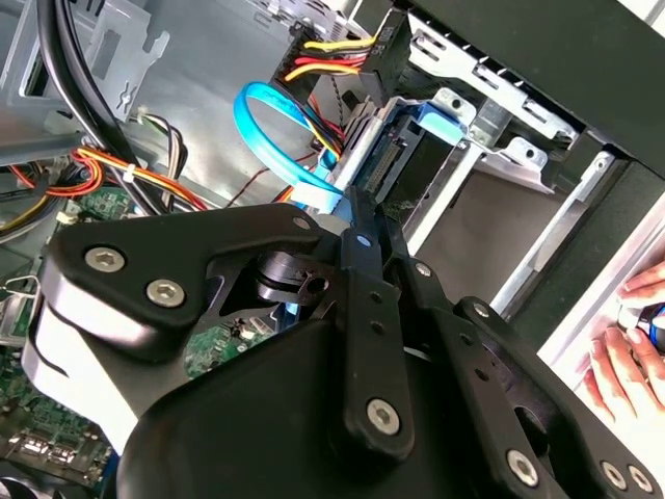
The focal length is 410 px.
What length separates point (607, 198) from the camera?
0.498ft

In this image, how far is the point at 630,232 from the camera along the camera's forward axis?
15.5cm

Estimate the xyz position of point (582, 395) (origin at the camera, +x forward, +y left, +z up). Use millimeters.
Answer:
(380, -235, -138)

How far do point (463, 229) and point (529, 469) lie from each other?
8.62 inches

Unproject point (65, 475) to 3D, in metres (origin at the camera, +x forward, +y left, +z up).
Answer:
(0.341, 0.222, -0.191)

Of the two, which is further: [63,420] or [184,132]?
[63,420]

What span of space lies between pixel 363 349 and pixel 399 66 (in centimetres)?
9.5

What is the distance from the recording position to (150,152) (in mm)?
295

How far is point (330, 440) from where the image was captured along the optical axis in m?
0.06

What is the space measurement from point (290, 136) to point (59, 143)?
147mm

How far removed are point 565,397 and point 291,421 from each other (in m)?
0.07

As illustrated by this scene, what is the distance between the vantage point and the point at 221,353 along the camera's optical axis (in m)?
0.34

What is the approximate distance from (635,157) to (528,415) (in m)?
0.11

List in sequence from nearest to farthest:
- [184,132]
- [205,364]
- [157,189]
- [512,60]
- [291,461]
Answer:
1. [291,461]
2. [512,60]
3. [157,189]
4. [184,132]
5. [205,364]

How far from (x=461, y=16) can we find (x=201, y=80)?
0.699 ft

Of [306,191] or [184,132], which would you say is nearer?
[306,191]

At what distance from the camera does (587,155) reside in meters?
0.15

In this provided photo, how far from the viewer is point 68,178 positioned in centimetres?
27.5

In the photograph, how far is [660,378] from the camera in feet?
1.11

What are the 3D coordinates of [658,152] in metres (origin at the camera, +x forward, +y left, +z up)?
(0.147, -0.118, 0.034)

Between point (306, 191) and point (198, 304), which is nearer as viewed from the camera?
point (198, 304)

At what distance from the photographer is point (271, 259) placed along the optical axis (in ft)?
0.36

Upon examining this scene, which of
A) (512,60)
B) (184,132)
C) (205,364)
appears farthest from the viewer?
(205,364)
